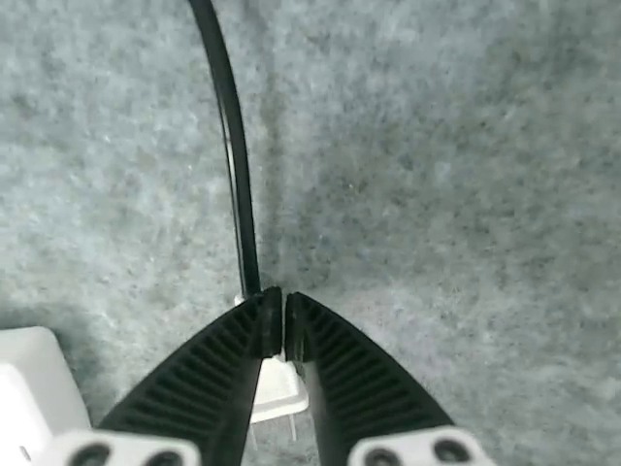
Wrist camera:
Which is nearest the camera out of pixel [578, 225] and the white plug seen at [277, 389]? Format: JSON
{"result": "pixel [578, 225]"}

Work out how far pixel [484, 209] is from the camera's viewpoint. Answer in millimetres. A rough figure will do. Format: JSON
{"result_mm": 121}

how far between the white plug seen at [277, 389] and pixel [87, 206]
Answer in millimetres. A rough figure will do. Format: JSON
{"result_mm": 81}

What depth would a depth sensor at the camera report for pixel [596, 148]? Answer in millimetres. A rough figure will do. Format: JSON
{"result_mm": 115}

Note to self: check how much farther pixel [293, 387] is from the camera than pixel [423, 55]. Answer in millimetres. A rough figure will do. Format: JSON
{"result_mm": 38}

Can you estimate how far pixel [596, 148] is from pixel [293, 387]? Answer in millimetres. A rough figure will do. Format: JSON
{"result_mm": 112}

Measure pixel [484, 209] to pixel [423, 55], straight line. Answer in millimetres. A rough figure will do. Format: JSON
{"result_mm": 44}

Does pixel [108, 115] fall at a range of less than 200mm from the camera? Format: JSON
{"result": true}

